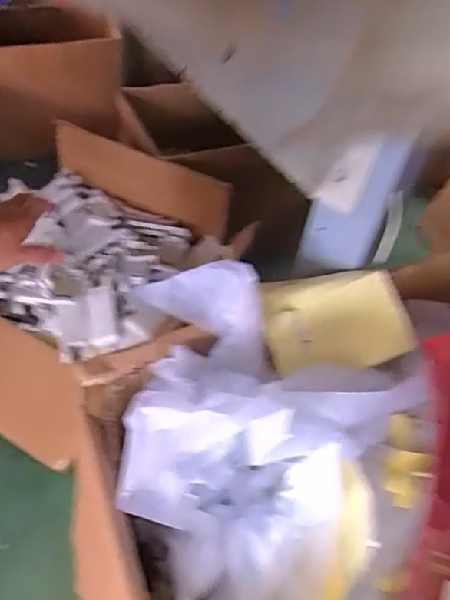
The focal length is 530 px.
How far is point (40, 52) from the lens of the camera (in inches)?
41.13

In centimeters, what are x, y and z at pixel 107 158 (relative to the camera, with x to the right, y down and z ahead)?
(-19.2, -23.2, 82.9)

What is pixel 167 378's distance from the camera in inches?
13.37

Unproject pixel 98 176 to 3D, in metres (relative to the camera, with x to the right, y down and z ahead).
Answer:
(-0.215, -0.211, 0.868)

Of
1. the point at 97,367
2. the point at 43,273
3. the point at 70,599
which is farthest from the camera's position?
the point at 43,273

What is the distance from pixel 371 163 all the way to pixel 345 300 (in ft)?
0.357

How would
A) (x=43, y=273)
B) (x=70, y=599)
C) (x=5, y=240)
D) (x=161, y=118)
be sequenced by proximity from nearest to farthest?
1. (x=5, y=240)
2. (x=70, y=599)
3. (x=43, y=273)
4. (x=161, y=118)

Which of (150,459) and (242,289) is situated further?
(242,289)

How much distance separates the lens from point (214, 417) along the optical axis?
0.283m

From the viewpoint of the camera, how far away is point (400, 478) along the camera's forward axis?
40.3 centimetres

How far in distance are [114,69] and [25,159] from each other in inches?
12.11

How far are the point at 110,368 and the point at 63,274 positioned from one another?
1.400 ft

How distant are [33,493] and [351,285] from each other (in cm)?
52.7

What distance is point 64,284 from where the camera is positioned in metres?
0.754

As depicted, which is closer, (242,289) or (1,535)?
(242,289)

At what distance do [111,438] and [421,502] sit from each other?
0.222m

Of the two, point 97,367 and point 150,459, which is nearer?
point 150,459

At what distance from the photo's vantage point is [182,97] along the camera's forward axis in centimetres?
99.6

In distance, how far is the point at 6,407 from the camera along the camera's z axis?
697 millimetres

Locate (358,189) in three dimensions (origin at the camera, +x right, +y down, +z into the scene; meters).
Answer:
(0.102, -0.086, 0.401)

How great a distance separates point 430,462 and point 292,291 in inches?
6.20

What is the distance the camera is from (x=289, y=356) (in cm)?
42.5

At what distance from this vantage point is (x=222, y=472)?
1.173ft
